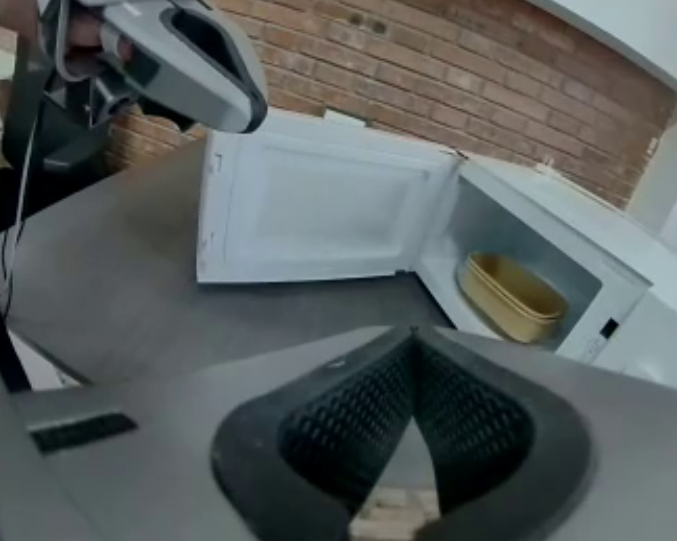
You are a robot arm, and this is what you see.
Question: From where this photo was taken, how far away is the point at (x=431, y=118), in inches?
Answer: 32.2 inches

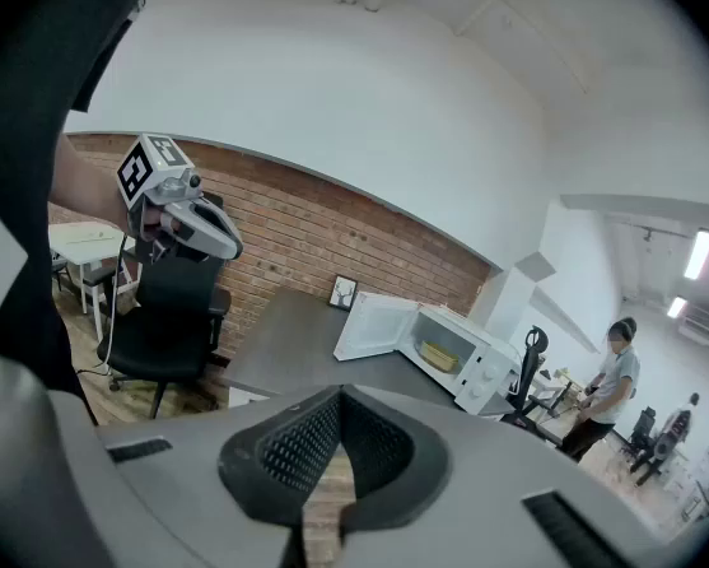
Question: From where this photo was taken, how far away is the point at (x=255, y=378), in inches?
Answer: 16.1 inches

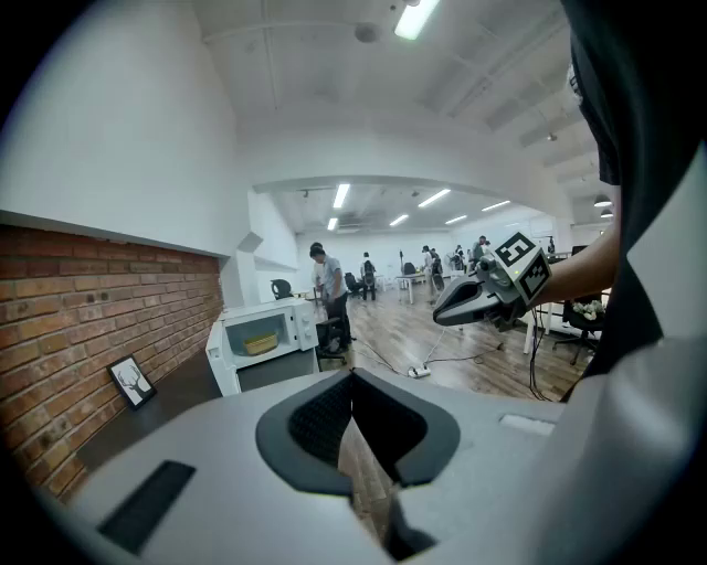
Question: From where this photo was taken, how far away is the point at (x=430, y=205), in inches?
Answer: 172.5 inches

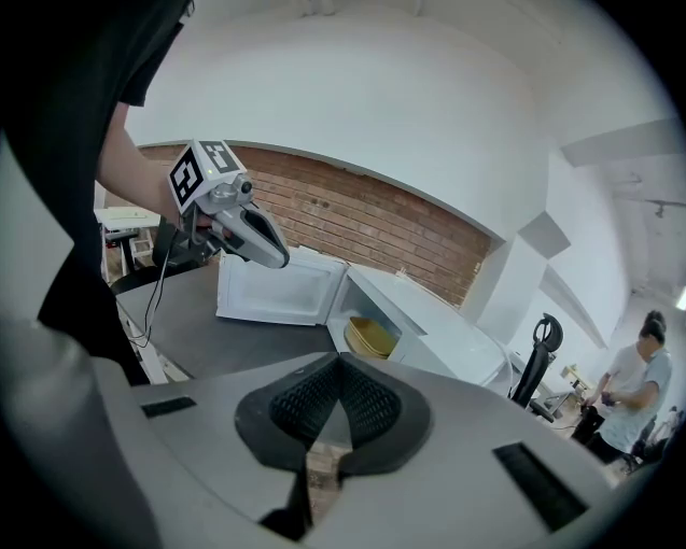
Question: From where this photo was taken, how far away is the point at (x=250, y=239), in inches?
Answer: 7.0 inches

